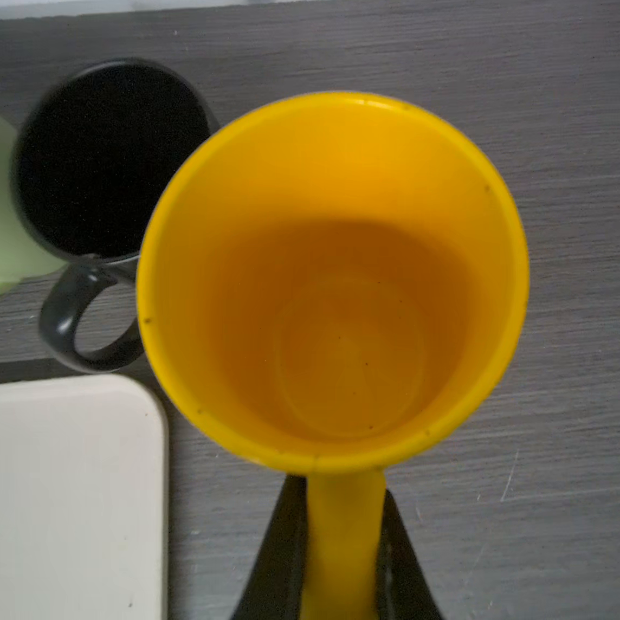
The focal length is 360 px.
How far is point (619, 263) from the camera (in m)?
0.23
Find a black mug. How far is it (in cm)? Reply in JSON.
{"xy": [117, 126], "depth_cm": 16.8}
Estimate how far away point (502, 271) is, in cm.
7.6
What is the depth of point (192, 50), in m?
0.27
